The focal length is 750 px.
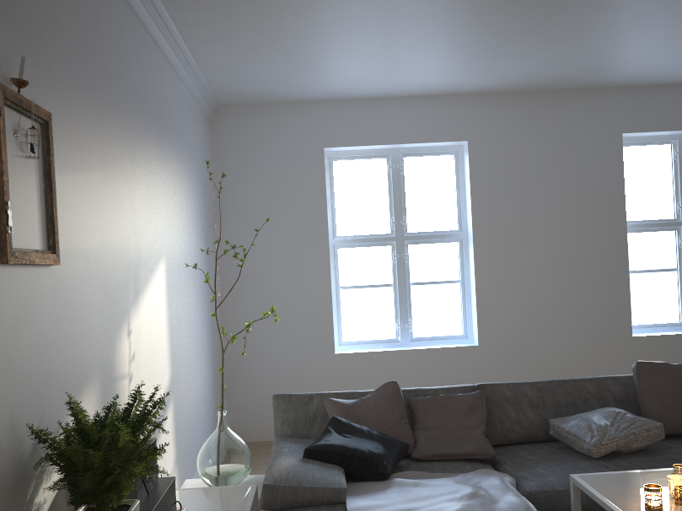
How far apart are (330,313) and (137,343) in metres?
3.00

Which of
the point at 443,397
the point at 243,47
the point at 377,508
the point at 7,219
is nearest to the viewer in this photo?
the point at 7,219

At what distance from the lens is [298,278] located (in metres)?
6.19

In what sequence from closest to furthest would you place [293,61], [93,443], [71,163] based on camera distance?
[93,443] → [71,163] → [293,61]

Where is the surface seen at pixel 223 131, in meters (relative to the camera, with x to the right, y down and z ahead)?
(-0.97, -1.02, 6.20)

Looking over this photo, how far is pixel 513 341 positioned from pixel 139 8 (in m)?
4.04

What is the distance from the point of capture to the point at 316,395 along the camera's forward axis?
3.95 metres

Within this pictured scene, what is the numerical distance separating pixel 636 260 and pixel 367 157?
252cm

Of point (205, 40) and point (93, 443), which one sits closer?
point (93, 443)

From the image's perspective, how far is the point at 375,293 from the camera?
21.2 feet

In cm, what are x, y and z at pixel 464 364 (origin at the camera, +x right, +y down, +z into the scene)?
(104, 91, 623)

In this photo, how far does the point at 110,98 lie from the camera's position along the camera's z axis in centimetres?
311

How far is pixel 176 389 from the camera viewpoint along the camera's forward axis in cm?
413

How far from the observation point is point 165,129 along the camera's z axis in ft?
14.0

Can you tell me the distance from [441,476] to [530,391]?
89cm

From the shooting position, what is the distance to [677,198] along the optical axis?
655 centimetres

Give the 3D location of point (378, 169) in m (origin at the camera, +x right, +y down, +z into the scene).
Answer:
(0.33, -0.74, 6.49)

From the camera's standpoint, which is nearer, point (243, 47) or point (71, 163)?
point (71, 163)

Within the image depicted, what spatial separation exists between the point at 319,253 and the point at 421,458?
2846 millimetres

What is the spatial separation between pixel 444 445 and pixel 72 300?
2007 mm

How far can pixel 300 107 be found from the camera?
622 centimetres

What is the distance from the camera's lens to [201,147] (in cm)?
568

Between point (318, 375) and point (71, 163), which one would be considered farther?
point (318, 375)
